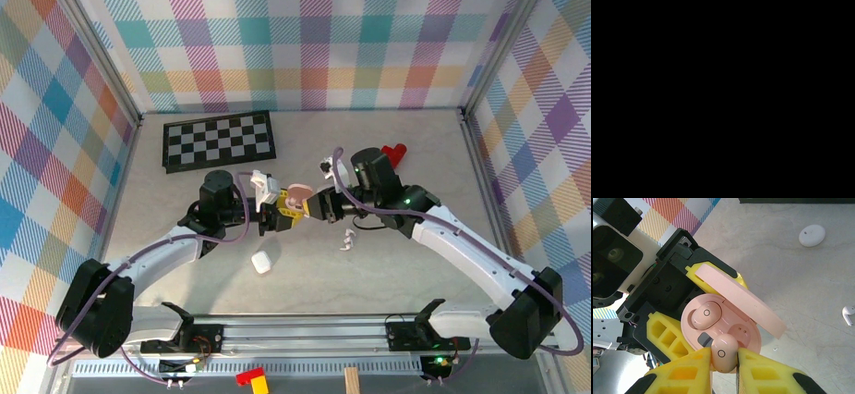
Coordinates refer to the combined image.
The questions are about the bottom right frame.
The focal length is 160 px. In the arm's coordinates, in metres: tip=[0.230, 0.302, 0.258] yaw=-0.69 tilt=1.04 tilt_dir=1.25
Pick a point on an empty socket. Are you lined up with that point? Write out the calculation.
Empty socket: at (741, 330)
Spot straight below the gripper: (724, 357)
Gap right in the image ≈ 0.007 m
Gap up in the image ≈ 0.017 m
Image right, in the arm's axes = (cos(yaw), sin(yaw)) = (cos(-0.69), sin(-0.69)) = (0.771, -0.637)
Image up, in the arm's axes = (-sin(yaw), cos(yaw)) = (0.637, 0.771)
Move = gap right × image right + gap up × image up = 0.007 × (0.771, -0.637) + 0.017 × (0.637, 0.771) = (0.016, 0.009) m
Target = tip + move = (0.230, 0.302) + (0.016, 0.009) = (0.246, 0.311) m
Length of the move = √(0.016² + 0.009²) = 0.018 m
Lined up (within 0.02 m)? 0.018 < 0.02, so yes
